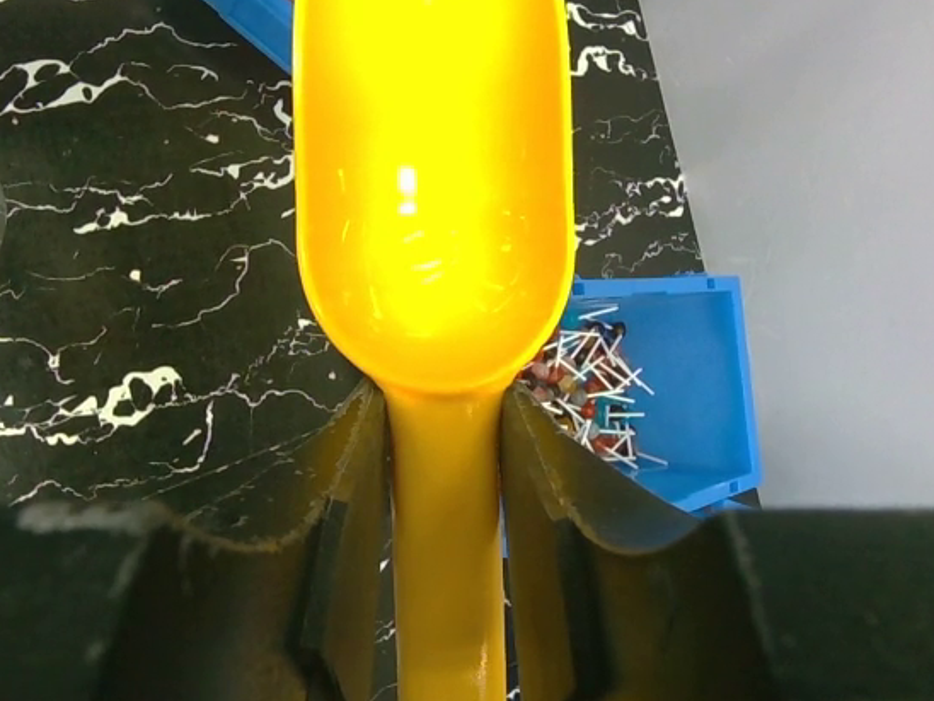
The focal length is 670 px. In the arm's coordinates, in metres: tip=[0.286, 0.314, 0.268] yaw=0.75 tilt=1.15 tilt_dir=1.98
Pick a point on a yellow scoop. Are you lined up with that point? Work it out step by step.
Yellow scoop: pixel (435, 195)
Going straight down, the gripper lands at: (162, 409)
Error right in the image ≈ -0.010 m (measured in the arm's xy plane; from this camera angle, the point appears right of the landing spot)
Error up in the image ≈ 0.041 m
Image right, in the arm's axes = (cos(yaw), sin(yaw)) = (cos(0.75), sin(0.75)) = (0.732, 0.682)
Image up, in the arm's axes = (-sin(yaw), cos(yaw)) = (-0.682, 0.732)
Move = error right * image right + error up * image up = -0.010 * (0.732, 0.682) + 0.041 * (-0.682, 0.732) = (-0.035, 0.023) m
Target = tip + move = (0.286, 0.314) + (-0.035, 0.023) = (0.251, 0.337) m
Distance to move = sqrt((-0.035)^2 + 0.023^2) = 0.042 m
Lined up (within 0.02 m)? 0.042 >= 0.02, so no
